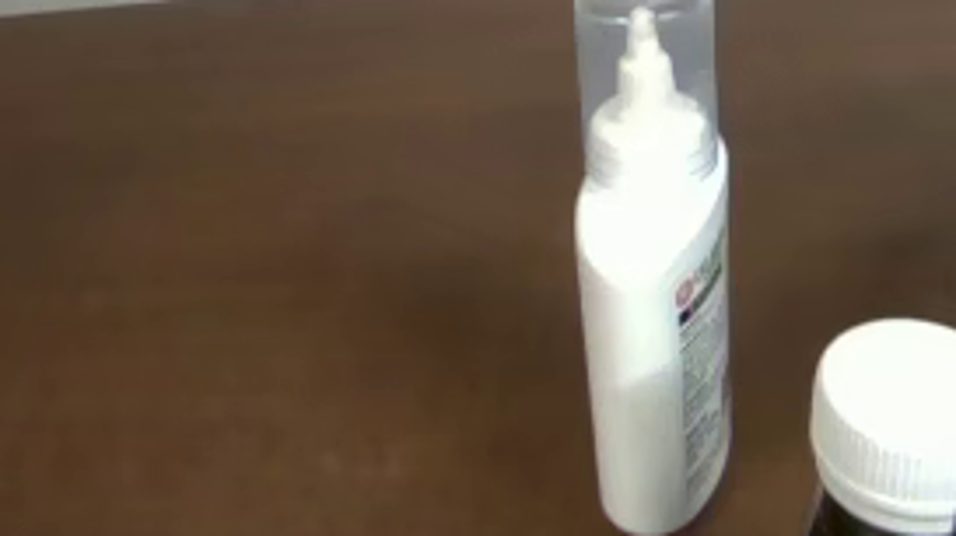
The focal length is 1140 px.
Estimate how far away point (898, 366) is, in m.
0.182
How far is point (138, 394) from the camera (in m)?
0.380
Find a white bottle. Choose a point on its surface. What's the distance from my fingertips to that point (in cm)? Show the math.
Where the fingertips would meet: at (396, 517), depth ≈ 9.5 cm
White bottle: at (653, 201), depth ≈ 24.5 cm
Forward = object depth − fingertip depth = 24.5 − 9.5 = 15.0 cm
Right of the fingertips ≈ 5.4 cm
Down from the fingertips ≈ -1.5 cm
Distance = √(forward² + right² + down²) = √(15.0² + 5.4² + (-1.5)²) = 16.0 cm
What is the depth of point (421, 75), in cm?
55.1
